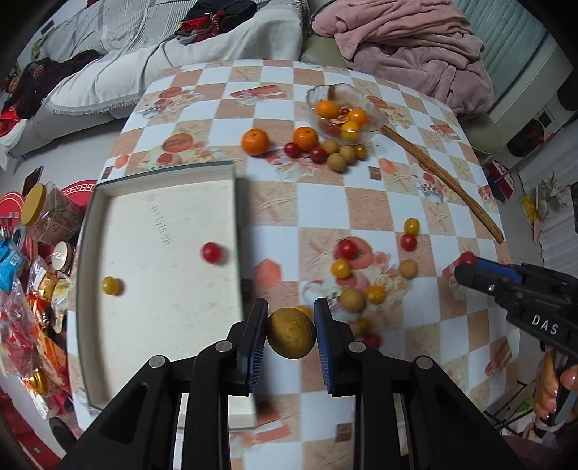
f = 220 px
A string stretched from pixel (x=112, y=306) to pixel (x=205, y=277) would measure 5.2 in.
The z-distance from the camera to pixel (x=112, y=306) is 7.8 in.
Of pixel (x=444, y=200) and pixel (x=305, y=317), the more distant from the viewpoint is pixel (x=444, y=200).
Measured in 3D, the distance from pixel (x=354, y=227) to pixel (x=444, y=200) is 7.7 in.
Looking at pixel (x=368, y=142) and pixel (x=354, y=227), the camera sits closer to pixel (x=354, y=227).
In camera coordinates, pixel (x=205, y=277) has a depth of 8.9 in.
From the viewpoint of this photo, pixel (x=406, y=200) is 11.7 in away.
